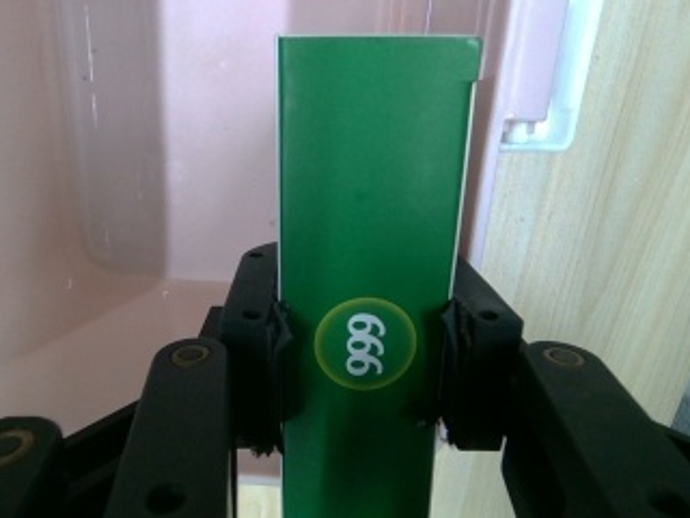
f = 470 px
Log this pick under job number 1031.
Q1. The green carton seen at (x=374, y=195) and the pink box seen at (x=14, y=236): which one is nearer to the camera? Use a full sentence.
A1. Measured from the camera, the closer of the green carton seen at (x=374, y=195) and the pink box seen at (x=14, y=236) is the green carton.

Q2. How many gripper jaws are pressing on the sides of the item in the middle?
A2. There are two gripper jaws pressing on it.

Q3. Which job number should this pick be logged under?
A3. This pick should be logged under job number 1031.

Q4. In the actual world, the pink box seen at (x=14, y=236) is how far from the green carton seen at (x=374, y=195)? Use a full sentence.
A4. The pink box seen at (x=14, y=236) and the green carton seen at (x=374, y=195) are 16.8 cm apart.

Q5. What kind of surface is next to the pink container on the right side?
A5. A light wood-grain surface is next to the pink container.

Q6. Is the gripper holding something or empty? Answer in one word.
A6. Holding

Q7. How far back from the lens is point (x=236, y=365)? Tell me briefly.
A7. The depth at point (x=236, y=365) is 7.9 cm.

